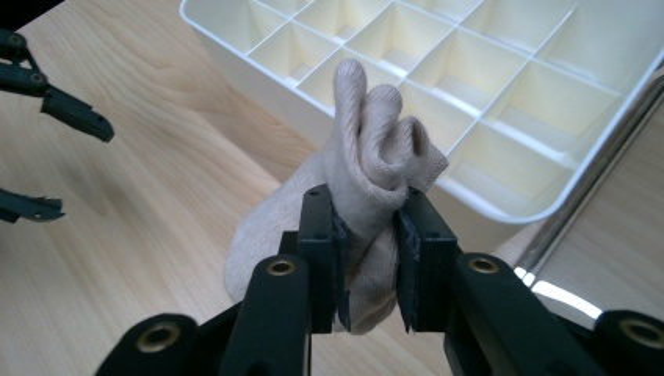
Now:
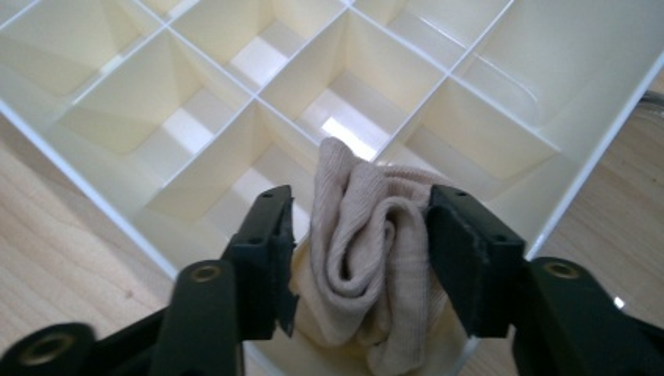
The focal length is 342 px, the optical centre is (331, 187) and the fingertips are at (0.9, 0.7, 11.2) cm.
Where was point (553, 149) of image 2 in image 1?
[616, 95]
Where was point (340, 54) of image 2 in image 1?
[446, 63]
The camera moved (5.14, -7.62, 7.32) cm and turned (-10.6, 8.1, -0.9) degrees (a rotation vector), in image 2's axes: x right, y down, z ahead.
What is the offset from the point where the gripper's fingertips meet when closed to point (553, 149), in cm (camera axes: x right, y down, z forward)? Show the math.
Match in image 1: (616, 95)
Lens distortion: small
Corrected for the turn = (616, 95) rotated by (10.6, -8.1, 0.9) degrees = (559, 40)
Parallax in y = 40 - 149 = -109 px
Pixels from centre = 40 - 187 = -147 px
Depth = (focal length * move down - pixels from centre * move ahead) / parallax = (342 * (-7.62) - (-147) * 7.32) / (-109) = (-2606.04 - (-1076.04)) / (-109) = -1530 / (-109) = 14.0 cm
Right of the camera = (x - centre x) * depth / focal length = (553 - 331) * 14.0 / 342 = 9.1 cm
Down from the camera = (y - centre y) * depth / focal length = (149 - 187) * 14.0 / 342 = -1.6 cm
Offset = (right, down, depth) - fingertips = (9.1, -1.6, 14.0) - (0.9, 0.7, 11.2) = (8.2, -2.3, 2.8) cm
Between the fingers? no
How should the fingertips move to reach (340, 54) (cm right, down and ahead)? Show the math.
Match in image 1: (446, 63)
Lens distortion: small
Corrected for the turn = (446, 63) rotated by (10.6, -8.1, 0.9) degrees = (404, -6)
Parallax in x = 404 - 340 = 64 px
Pixels from centre = 404 - 331 = 73 px
Depth = (focal length * move right - pixels from centre * move ahead) / parallax = (342 * 5.14 - 73 * 7.32) / 64 = (1757.88 - 534.36) / 64 = 1223.52 / 64 = 19.1 cm
Right of the camera = (x - centre x) * depth / focal length = (340 - 331) * 19.1 / 342 = 0.5 cm
Down from the camera = (y - centre y) * depth / focal length = (54 - 187) * 19.1 / 342 = -7.4 cm
Offset = (right, down, depth) - fingertips = (0.5, -7.4, 19.1) - (0.9, 0.7, 11.2) = (-0.4, -8.1, 7.9) cm
Between the fingers? no
